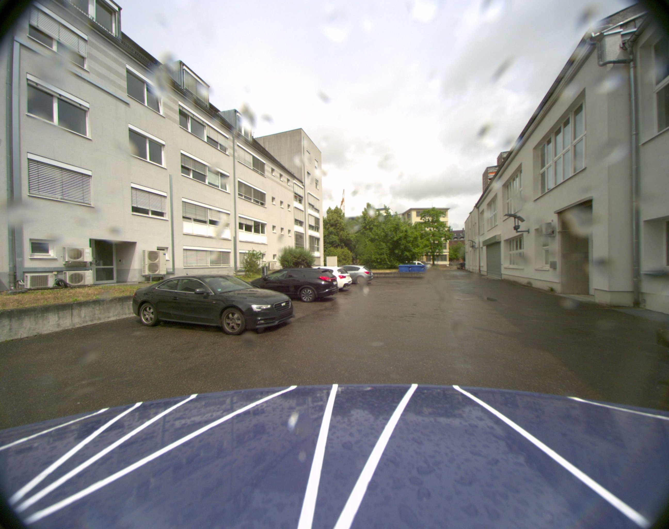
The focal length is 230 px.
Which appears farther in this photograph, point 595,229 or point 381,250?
point 381,250

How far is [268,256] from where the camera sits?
23783 millimetres

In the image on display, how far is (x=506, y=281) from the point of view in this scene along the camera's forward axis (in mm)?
16346

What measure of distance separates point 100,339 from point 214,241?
12.7 meters

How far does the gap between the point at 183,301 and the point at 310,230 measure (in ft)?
95.6

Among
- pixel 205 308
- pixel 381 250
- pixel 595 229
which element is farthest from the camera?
pixel 381 250

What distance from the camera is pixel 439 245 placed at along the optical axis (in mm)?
53930

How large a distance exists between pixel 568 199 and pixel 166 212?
19758mm

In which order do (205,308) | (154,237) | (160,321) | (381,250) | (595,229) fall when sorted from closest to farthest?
(205,308) < (160,321) < (595,229) < (154,237) < (381,250)

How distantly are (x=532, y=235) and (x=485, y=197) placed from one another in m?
14.8

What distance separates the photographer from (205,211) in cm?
1673

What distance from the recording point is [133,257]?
12.4 meters

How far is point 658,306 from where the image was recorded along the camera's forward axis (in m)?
6.23

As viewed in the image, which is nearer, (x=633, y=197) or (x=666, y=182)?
(x=666, y=182)

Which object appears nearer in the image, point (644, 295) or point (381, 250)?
point (644, 295)

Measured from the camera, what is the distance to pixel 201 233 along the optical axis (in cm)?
1651

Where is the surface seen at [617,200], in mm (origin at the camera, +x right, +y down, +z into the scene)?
(8351, -1964, 6967)

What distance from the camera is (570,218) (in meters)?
9.69

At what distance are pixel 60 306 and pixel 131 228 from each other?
7257 millimetres

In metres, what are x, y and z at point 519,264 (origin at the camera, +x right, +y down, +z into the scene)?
(12.55, -0.21, 16.00)

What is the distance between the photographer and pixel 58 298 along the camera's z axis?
7.68 meters

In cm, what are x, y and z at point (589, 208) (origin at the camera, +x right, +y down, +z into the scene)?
(899, -209, 833)

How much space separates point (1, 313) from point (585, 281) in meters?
18.2
